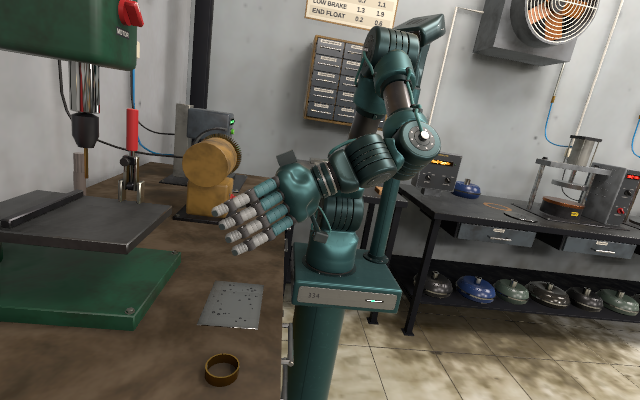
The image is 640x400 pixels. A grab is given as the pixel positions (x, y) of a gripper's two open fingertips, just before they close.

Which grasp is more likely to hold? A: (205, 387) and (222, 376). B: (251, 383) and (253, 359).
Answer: A

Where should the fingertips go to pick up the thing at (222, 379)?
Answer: [[217, 397], [224, 370]]

